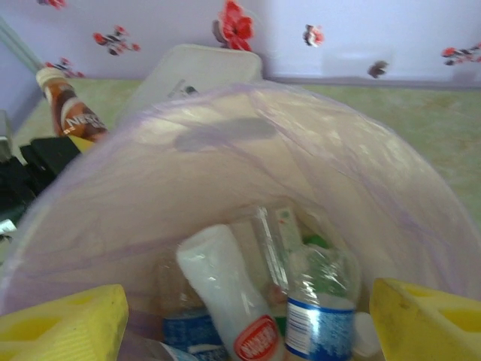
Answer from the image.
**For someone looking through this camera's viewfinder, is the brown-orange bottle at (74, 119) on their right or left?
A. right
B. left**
B

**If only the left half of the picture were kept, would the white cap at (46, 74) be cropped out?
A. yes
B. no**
B

